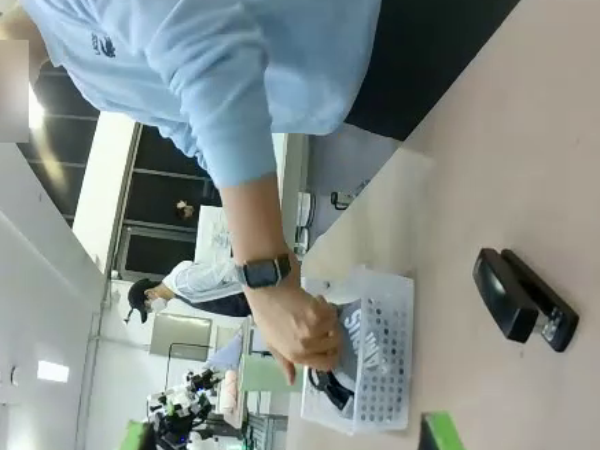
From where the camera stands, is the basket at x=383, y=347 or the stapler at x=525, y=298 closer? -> the stapler
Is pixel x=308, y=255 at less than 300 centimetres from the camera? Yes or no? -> yes
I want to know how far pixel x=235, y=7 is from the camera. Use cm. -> around 54.7 centimetres
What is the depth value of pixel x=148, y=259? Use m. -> around 5.694 metres
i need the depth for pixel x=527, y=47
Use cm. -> around 42.6 centimetres
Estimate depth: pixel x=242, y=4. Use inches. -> around 21.9 inches
